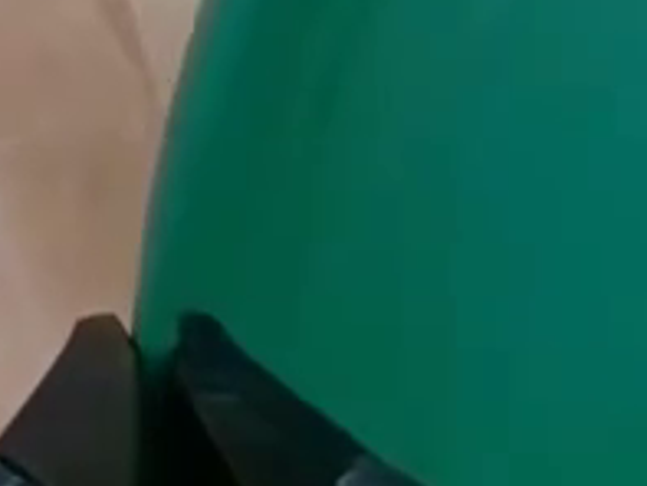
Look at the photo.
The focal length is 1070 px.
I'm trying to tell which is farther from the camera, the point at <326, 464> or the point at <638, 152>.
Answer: The farther one is the point at <638, 152>.
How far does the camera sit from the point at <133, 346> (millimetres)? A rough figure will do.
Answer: I'd say 95 mm.
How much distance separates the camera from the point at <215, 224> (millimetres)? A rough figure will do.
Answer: It's 117 mm away.
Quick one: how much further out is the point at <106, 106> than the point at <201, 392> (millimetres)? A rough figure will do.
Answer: Roughly 177 mm.
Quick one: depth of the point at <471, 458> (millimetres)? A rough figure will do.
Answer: Close to 144 mm.
